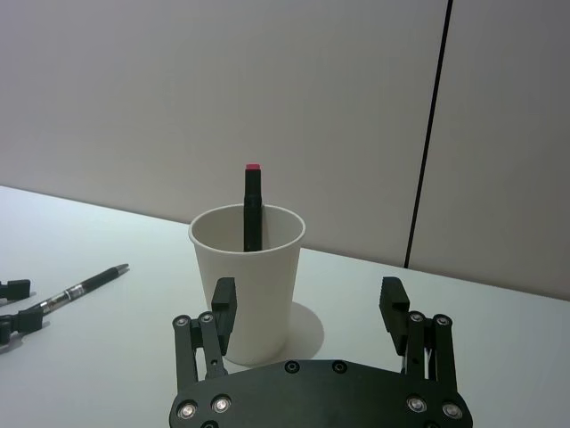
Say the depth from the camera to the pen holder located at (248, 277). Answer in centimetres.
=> Roughly 23.6 cm from the viewpoint.
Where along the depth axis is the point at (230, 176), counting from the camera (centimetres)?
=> The camera is 47.8 cm from the point at (230, 176).
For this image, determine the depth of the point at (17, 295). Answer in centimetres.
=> 35.4 cm, roughly.
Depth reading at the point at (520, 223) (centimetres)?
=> Close to 36.6 cm.
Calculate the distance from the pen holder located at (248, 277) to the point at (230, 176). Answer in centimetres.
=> Roughly 26.4 cm in a straight line.
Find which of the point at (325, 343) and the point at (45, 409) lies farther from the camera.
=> The more distant is the point at (325, 343).
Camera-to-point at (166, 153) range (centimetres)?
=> The camera is 50.1 cm from the point at (166, 153).
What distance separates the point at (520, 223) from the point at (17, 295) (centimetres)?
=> About 52.7 cm, straight-line.
